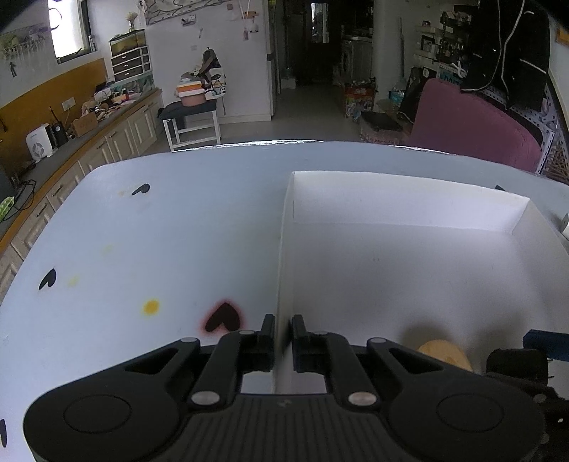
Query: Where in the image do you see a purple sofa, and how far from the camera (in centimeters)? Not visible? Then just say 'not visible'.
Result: [473, 139], 71.8cm
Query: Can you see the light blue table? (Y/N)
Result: Y
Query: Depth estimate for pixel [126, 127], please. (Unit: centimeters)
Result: Roughly 160.3cm.
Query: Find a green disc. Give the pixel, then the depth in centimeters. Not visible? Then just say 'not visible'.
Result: not visible
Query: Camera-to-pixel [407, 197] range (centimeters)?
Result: Somewhere near 21.5cm.
